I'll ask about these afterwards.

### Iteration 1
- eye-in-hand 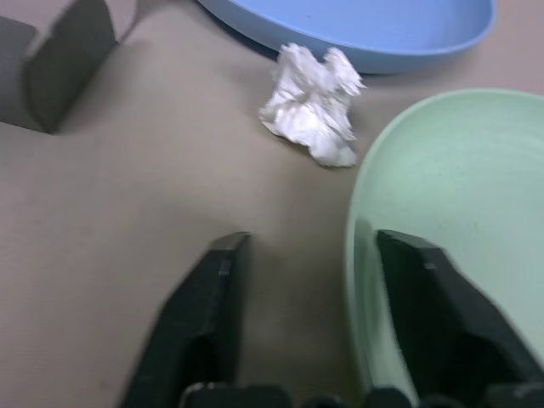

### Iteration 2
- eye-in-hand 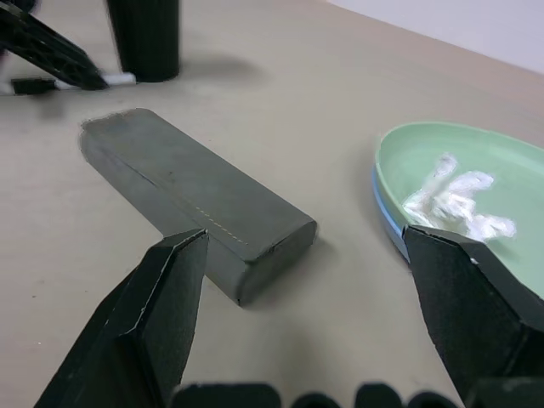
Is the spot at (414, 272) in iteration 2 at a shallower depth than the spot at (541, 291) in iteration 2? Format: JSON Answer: {"value": true}
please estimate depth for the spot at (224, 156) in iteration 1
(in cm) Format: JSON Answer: {"value_cm": 12.6}
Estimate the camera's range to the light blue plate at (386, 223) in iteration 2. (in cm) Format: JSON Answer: {"value_cm": 18.9}
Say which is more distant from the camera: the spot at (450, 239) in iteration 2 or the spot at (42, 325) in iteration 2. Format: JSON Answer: {"value": "spot at (42, 325) in iteration 2"}
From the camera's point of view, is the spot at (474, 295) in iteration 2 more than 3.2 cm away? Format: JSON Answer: {"value": true}
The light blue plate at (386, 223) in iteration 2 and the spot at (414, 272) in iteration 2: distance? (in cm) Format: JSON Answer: {"value_cm": 9.6}
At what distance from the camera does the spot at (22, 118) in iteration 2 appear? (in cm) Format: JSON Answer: {"value_cm": 24.7}
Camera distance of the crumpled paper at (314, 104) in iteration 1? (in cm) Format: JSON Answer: {"value_cm": 12.0}
